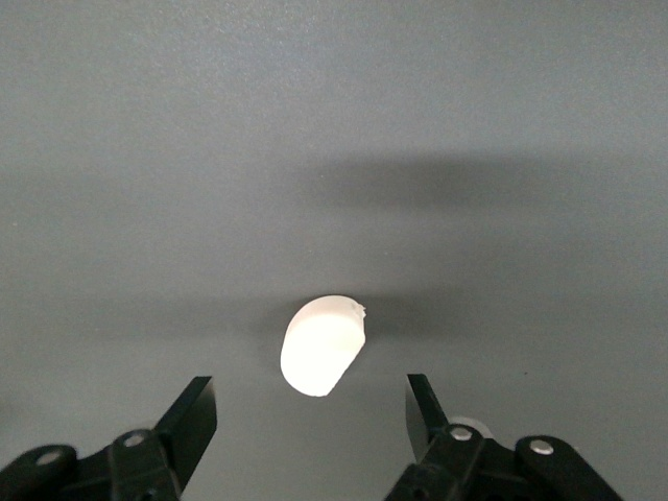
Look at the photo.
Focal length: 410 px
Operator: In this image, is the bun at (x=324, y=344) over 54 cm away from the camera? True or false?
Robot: false
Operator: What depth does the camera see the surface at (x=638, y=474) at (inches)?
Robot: It's roughly 12.6 in from the lens.
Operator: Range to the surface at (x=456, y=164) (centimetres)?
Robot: Roughly 24.0 cm from the viewpoint.
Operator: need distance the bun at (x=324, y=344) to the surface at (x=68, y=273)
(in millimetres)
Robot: Approximately 181 mm.
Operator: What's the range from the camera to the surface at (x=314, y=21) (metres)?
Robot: Looks like 0.217 m.
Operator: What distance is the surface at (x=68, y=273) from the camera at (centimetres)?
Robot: 27.2 cm or so.
